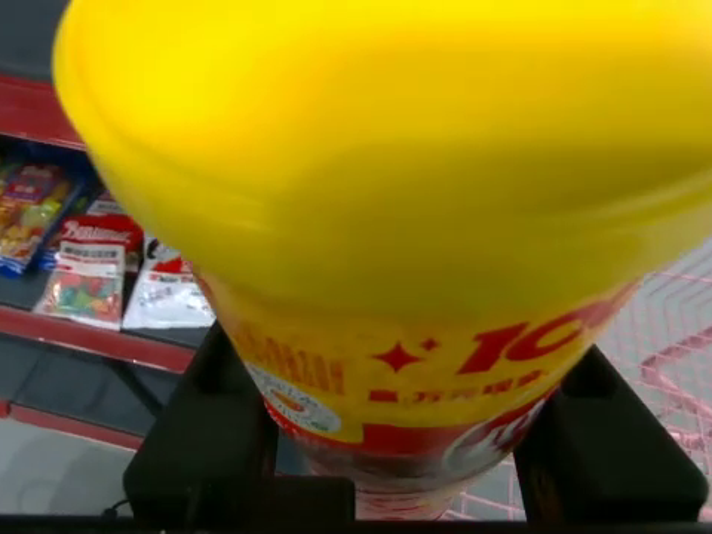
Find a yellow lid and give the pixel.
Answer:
[435,163]

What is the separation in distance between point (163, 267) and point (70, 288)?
134 millimetres

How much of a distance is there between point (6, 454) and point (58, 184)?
635mm

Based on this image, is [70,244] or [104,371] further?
[104,371]

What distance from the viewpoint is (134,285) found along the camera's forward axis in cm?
68.5

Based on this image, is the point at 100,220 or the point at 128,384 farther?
the point at 128,384

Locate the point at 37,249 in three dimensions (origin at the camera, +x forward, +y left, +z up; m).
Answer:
(0.698, 0.466, 0.025)

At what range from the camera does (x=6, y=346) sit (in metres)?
1.04

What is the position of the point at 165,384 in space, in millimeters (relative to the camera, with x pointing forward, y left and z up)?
(1016, 404, -250)

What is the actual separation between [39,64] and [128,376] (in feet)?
2.72

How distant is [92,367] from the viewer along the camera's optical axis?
3.378 feet

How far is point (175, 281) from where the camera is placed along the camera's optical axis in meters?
0.68

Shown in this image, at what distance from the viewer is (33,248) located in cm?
69.4

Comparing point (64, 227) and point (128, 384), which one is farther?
point (128, 384)

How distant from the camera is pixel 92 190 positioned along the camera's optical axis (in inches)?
30.55

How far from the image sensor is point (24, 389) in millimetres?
997

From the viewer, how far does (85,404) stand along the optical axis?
0.99 metres

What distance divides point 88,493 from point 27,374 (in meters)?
0.28
